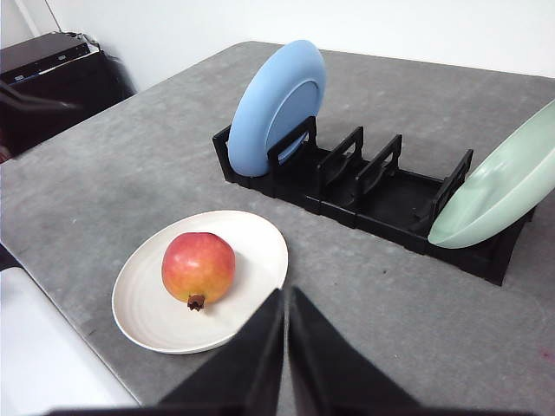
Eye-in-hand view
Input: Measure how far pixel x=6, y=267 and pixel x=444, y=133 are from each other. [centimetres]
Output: 67.2cm
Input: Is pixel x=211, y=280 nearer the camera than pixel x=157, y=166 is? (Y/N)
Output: Y
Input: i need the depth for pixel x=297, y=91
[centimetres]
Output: 48.9cm
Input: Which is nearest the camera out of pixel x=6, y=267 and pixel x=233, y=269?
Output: pixel x=233, y=269
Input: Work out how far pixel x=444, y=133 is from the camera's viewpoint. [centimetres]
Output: 60.5cm
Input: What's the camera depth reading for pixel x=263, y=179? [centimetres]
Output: 55.4cm
